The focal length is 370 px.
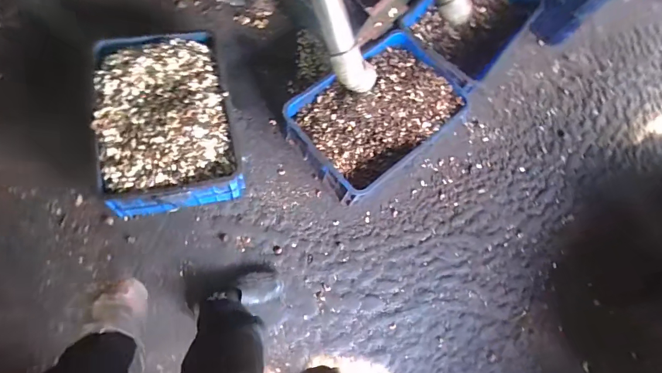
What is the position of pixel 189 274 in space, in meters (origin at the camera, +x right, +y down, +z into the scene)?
(-0.429, 0.266, 1.134)

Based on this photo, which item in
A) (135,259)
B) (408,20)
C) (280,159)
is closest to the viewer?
(135,259)

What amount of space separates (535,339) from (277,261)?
0.864m

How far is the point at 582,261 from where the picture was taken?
1531 millimetres

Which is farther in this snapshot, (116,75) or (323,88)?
(323,88)

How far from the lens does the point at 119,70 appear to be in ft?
3.572

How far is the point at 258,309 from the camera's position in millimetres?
1139

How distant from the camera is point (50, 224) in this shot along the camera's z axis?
111.6cm

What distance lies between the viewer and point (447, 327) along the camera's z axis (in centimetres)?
121.1

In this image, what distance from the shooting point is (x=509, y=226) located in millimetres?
1303

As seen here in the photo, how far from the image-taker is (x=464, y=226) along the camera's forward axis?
1303 mm

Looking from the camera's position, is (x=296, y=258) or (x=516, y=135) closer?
(x=296, y=258)

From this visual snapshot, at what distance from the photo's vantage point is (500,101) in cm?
145.0

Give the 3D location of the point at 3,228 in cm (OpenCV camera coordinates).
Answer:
(-95.1, 12.2, 108.4)

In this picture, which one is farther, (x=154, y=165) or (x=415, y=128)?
(x=415, y=128)

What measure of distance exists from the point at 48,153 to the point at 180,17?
643mm

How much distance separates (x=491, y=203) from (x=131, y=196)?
115.2 centimetres

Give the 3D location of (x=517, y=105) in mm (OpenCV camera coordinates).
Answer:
(727, -315, 1460)

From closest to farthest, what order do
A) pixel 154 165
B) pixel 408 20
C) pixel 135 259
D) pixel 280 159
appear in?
pixel 154 165 → pixel 135 259 → pixel 280 159 → pixel 408 20

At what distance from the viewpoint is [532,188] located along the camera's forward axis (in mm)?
1358

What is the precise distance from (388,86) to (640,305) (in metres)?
1.184

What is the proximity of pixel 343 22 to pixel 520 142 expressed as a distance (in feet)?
2.713

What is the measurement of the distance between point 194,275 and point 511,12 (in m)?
1.449
